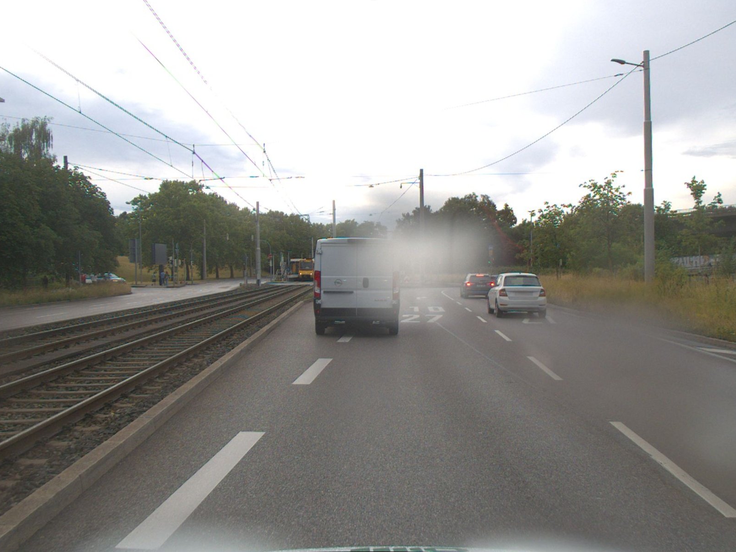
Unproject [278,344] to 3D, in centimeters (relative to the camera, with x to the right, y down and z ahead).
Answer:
(-173, 126, 1433)

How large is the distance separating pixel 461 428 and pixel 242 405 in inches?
98.2

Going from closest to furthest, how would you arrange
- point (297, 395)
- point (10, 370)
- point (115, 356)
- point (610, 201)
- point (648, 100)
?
point (297, 395), point (10, 370), point (115, 356), point (648, 100), point (610, 201)

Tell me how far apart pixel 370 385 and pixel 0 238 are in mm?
41735

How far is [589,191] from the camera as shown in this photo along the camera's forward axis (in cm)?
3972

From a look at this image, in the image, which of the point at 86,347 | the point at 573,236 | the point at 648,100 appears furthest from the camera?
the point at 573,236

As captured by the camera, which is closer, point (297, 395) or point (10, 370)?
point (297, 395)

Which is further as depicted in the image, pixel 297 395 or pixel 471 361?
pixel 471 361

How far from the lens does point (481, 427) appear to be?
6.98 meters

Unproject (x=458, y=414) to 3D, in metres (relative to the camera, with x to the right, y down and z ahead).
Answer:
(0.92, 1.34, 7.54)

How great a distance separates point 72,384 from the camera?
1018 cm

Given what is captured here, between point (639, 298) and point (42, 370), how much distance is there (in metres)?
18.0

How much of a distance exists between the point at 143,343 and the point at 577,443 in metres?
11.5

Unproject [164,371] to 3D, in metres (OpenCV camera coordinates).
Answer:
(-3.06, 1.37, 11.18)

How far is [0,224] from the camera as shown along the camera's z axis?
45.0 m

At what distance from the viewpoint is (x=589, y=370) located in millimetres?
10819

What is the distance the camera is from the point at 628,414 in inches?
299

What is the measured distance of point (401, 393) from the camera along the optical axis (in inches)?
345

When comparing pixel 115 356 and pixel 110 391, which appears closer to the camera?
pixel 110 391

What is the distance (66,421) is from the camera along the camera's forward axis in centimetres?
748

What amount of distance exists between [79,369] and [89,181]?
5789 cm

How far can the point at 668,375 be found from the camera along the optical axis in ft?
31.7

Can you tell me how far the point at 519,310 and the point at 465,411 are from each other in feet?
59.3
